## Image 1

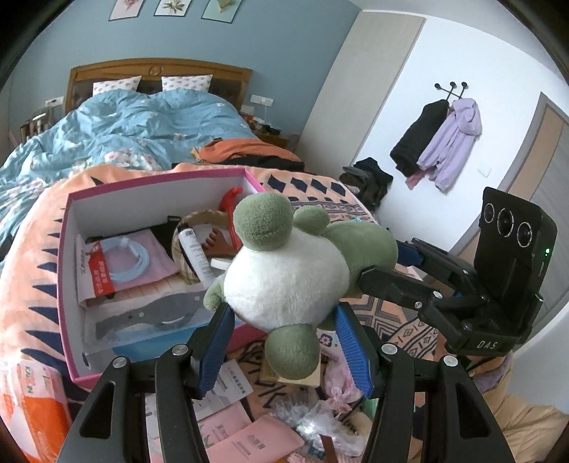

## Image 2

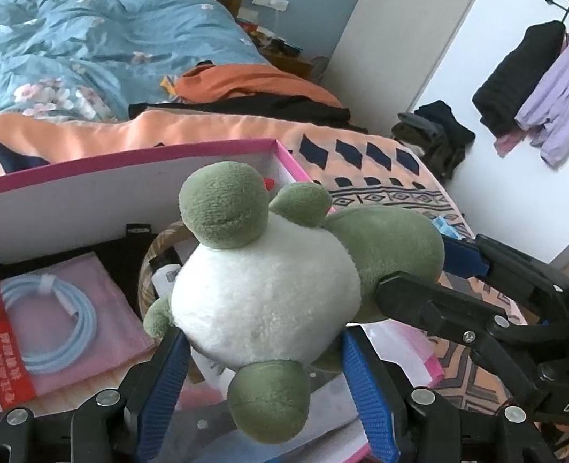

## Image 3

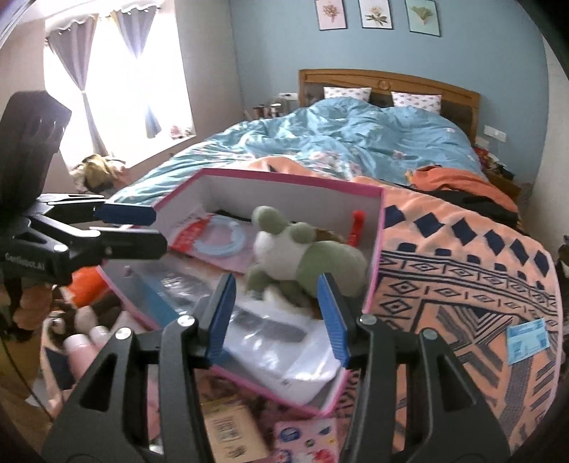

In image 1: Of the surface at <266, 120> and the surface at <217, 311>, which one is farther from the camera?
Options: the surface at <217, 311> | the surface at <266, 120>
the surface at <266, 120>
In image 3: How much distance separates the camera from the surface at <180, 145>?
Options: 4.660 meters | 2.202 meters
2.202 meters
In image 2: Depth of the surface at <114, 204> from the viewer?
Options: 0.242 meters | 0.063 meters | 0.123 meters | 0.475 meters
0.242 meters
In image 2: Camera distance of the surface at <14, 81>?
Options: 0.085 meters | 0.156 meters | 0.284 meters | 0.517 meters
0.517 meters
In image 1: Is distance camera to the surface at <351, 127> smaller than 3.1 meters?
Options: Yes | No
Yes
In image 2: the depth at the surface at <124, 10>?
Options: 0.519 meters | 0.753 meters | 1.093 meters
1.093 meters
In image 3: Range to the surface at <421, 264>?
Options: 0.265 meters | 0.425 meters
0.265 meters
